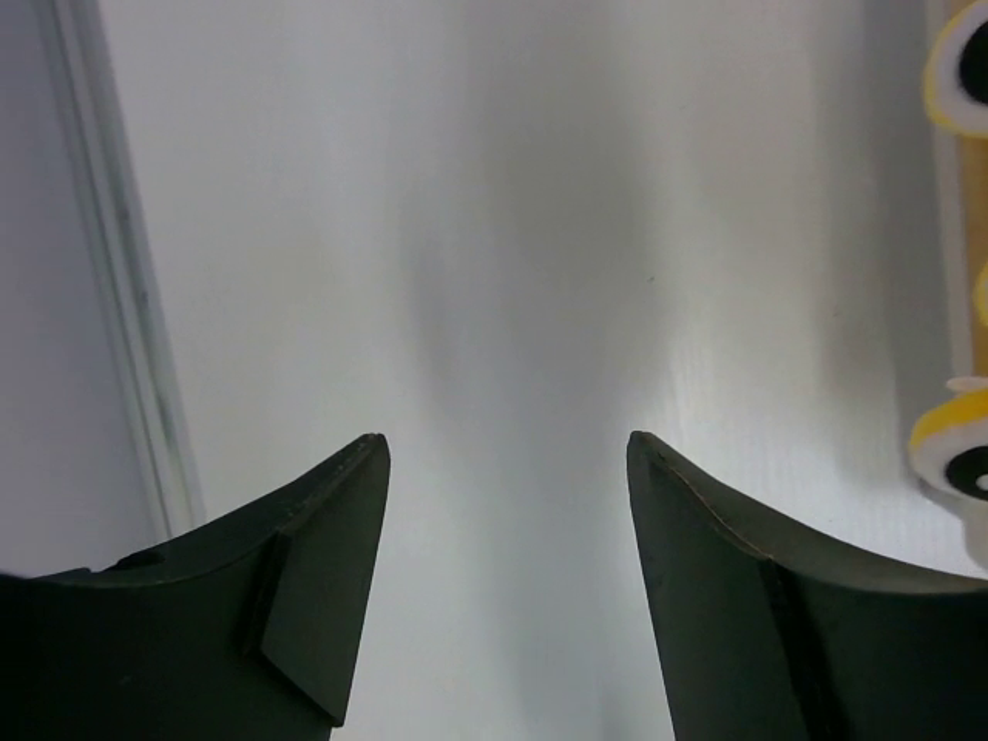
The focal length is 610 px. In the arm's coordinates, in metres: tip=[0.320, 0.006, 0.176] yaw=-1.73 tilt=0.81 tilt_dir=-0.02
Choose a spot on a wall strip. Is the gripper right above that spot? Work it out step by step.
Wall strip: pixel (116, 278)
Where the gripper would land: (555, 386)
Gap right in the image: about -0.261 m
Gap up in the image: about 0.060 m
Image right, in the arm's axes = (cos(yaw), sin(yaw)) = (cos(-1.73), sin(-1.73)) = (-0.159, -0.987)
Image up, in the arm's axes = (-sin(yaw), cos(yaw)) = (0.987, -0.159)
Move = gap right * image right + gap up * image up = -0.261 * (-0.159, -0.987) + 0.060 * (0.987, -0.159) = (0.101, 0.248) m
New position = tip + move = (0.320, 0.006) + (0.101, 0.248) = (0.421, 0.254) m
Length of the move = sqrt(0.101^2 + 0.248^2) = 0.268 m
Lined up (within 0.02 m)? 0.268 >= 0.02, so no
